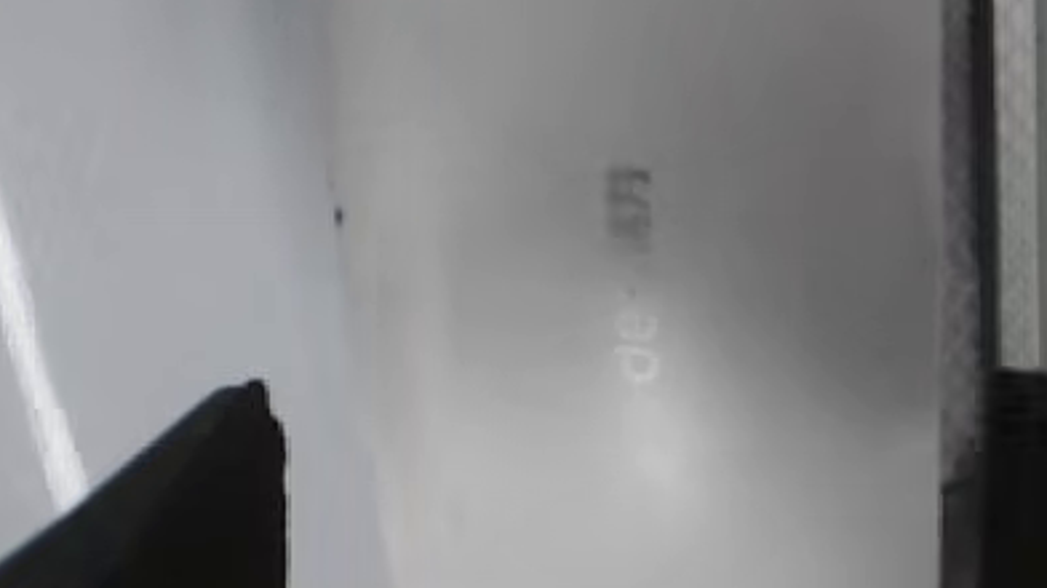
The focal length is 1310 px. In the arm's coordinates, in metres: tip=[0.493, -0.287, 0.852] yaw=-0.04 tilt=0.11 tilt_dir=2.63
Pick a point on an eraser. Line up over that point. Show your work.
Eraser: at (620, 132)
Where the gripper would land: (638, 378)
Gap right in the image ≈ -0.002 m
Gap up in the image ≈ 0.026 m
Image right, in the arm's axes = (cos(yaw), sin(yaw)) = (cos(-0.04), sin(-0.04)) = (0.999, -0.040)
Image up, in the arm's axes = (-sin(yaw), cos(yaw)) = (0.040, 0.999)
Move = gap right * image right + gap up * image up = -0.002 * (0.999, -0.040) + 0.026 * (0.040, 0.999) = (-0.001, 0.026) m
New position = tip + move = (0.493, -0.287) + (-0.001, 0.026) = (0.492, -0.261) m
Distance to move = sqrt((-0.001)^2 + 0.026^2) = 0.026 m
Lined up to begin with (within 0.02 m)? 0.026 >= 0.02, so no
